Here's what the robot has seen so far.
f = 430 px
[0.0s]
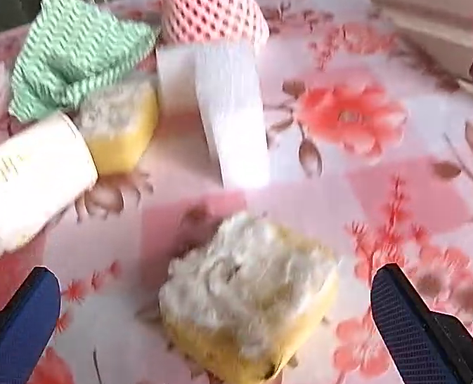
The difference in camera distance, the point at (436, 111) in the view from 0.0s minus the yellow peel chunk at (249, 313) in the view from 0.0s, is 4.3 inches.
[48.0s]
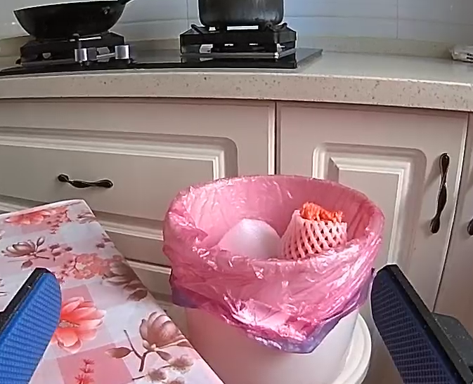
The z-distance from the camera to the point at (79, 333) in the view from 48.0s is 15.4 inches.
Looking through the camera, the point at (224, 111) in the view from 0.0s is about 8.5 inches away.
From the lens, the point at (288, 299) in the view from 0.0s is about 6.4 inches away.
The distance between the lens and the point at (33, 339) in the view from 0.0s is 3.7 inches.
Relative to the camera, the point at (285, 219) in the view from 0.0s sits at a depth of 8.8 inches.
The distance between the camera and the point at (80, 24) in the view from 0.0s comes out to 12.4 inches.
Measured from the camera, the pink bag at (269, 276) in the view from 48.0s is 15.0 inches away.
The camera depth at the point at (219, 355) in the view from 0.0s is 6.1 inches.
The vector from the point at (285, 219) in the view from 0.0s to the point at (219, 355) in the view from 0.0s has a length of 3.5 inches.
